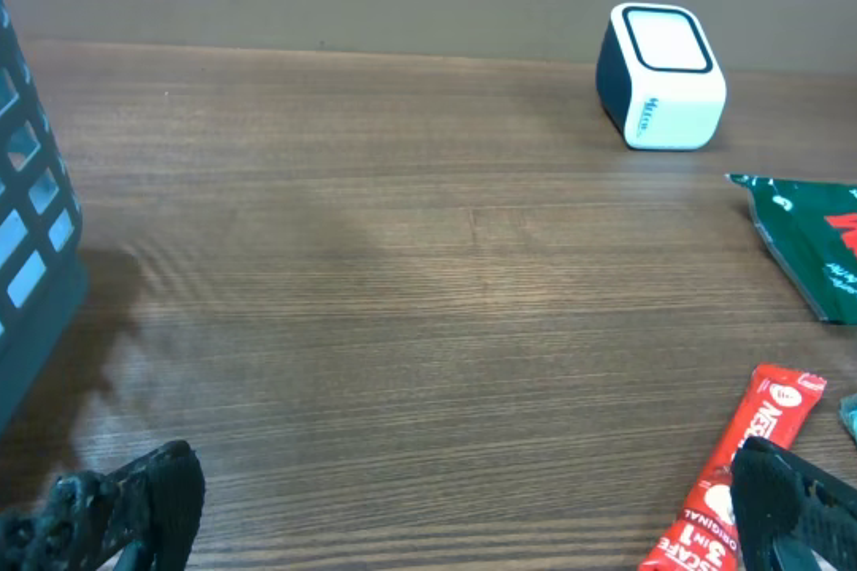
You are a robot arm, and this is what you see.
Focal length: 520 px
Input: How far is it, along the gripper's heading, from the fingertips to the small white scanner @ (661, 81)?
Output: 0.393 meters.
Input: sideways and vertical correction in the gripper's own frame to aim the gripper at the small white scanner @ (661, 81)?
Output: Right 0.159 meters and up 0.038 meters.
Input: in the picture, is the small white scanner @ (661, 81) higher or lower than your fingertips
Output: Higher.
